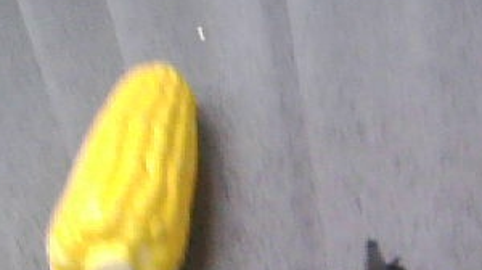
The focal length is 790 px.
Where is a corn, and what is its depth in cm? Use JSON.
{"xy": [119, 229], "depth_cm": 28.4}
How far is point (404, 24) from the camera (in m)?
0.55
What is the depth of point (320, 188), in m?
0.37
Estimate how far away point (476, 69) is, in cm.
46.6
